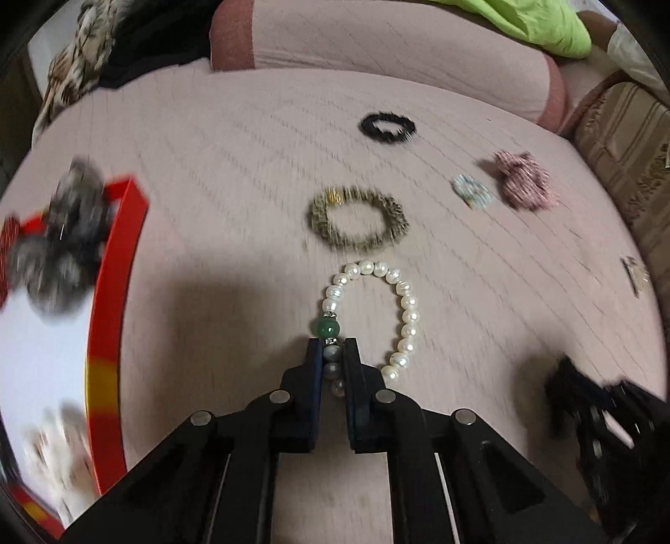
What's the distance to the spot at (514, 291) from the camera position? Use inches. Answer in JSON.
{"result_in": 6.2}

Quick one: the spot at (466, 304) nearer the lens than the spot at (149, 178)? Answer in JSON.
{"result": true}

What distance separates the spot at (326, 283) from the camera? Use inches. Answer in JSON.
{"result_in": 5.7}

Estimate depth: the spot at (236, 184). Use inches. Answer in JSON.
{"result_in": 6.8}

